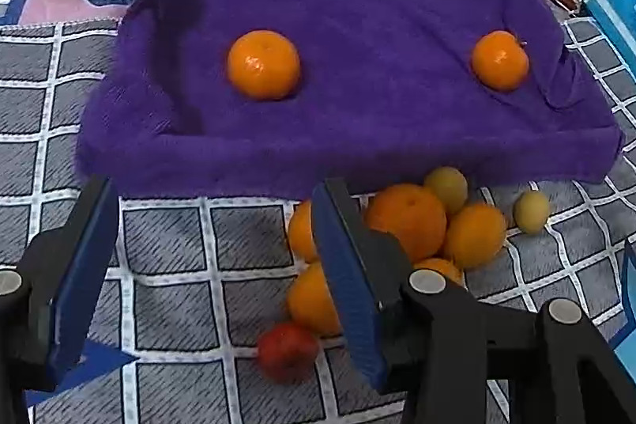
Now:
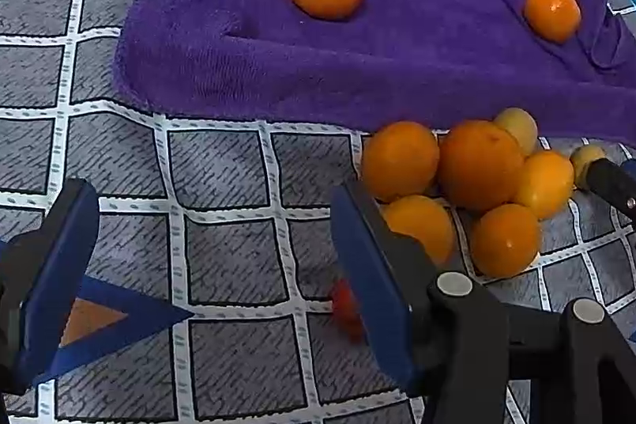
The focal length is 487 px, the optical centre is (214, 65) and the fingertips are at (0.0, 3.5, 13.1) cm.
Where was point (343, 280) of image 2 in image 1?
[270, 329]
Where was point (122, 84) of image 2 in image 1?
[82, 175]
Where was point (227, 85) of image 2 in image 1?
[168, 173]
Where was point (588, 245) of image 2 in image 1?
[531, 286]
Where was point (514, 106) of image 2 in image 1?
[447, 165]
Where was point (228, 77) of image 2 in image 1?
[165, 168]
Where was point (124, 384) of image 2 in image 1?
[83, 410]
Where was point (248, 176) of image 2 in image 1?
[189, 246]
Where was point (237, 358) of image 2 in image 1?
[175, 393]
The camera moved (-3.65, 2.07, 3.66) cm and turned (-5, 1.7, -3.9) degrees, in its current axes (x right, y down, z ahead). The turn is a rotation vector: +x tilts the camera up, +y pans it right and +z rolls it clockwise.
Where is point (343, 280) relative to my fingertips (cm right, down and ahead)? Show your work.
In image 1: (270, 329)
Lens distortion: too large to triangulate
Depth ≈ 15.4 cm
Right of the camera ≈ 4.5 cm
Down from the camera ≈ 7.5 cm
From the fingertips = (right, down, depth) - fingertips = (4.5, 7.5, 15.4) - (0.0, 3.5, 13.1) = (4.5, 4.0, 2.3) cm
Would closing now pinch that exact spot? no
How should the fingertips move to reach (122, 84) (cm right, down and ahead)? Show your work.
In image 1: (82, 175)
Lens distortion: too large to triangulate
Depth ≈ 18.6 cm
Right of the camera = (x - centre x) × depth / focal length = (122 - 214) × 18.6 / 487 = -3.5 cm
Down from the camera = (y - centre y) × depth / focal length = (84 - 65) × 18.6 / 487 = 0.7 cm
From the fingertips = (right, down, depth) - fingertips = (-3.5, 0.7, 18.6) - (0.0, 3.5, 13.1) = (-3.5, -2.8, 5.5) cm
Would closing now pinch that exact spot? no
